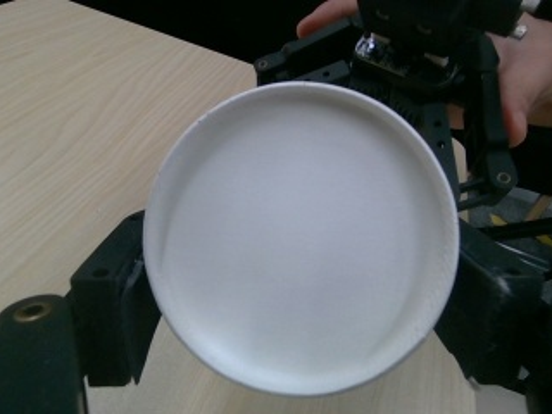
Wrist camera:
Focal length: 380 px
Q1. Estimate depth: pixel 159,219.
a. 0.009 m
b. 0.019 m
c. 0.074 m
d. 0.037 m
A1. c

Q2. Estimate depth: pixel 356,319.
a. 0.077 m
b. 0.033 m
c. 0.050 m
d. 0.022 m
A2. a

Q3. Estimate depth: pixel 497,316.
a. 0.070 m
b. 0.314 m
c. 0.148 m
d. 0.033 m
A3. a

